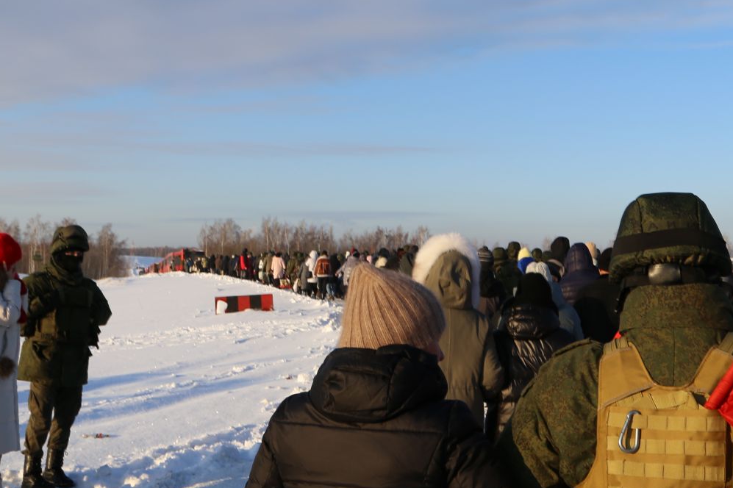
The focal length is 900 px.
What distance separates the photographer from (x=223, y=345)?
61.0ft

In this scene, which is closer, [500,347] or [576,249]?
[500,347]

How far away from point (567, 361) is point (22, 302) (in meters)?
5.56

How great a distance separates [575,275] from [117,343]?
1402 cm

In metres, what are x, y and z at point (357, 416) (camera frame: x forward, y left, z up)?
(2.42, 0.02, -0.46)

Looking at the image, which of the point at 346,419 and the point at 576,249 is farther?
the point at 576,249

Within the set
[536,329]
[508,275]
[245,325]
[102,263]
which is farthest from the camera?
[102,263]

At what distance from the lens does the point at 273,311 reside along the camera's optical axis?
2629cm

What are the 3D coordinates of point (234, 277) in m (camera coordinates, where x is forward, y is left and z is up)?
(55.29, 7.93, -2.03)

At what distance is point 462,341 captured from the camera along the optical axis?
17.3ft

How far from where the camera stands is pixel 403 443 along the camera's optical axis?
2392 mm

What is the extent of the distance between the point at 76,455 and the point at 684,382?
288 inches

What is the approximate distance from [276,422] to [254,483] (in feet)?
0.71

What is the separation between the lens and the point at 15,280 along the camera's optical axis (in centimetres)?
691

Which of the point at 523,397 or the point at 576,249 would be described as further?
the point at 576,249

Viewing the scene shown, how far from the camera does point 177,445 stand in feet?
28.1

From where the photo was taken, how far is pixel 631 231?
243cm

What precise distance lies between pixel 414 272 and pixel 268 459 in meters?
2.79

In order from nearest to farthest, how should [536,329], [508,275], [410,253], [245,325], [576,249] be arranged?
1. [536,329]
2. [508,275]
3. [576,249]
4. [410,253]
5. [245,325]

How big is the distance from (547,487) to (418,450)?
36cm

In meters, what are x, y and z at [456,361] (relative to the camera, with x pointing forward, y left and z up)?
(5.25, -0.53, -0.69)

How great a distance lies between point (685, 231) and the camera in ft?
7.59

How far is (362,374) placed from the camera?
2.43 metres
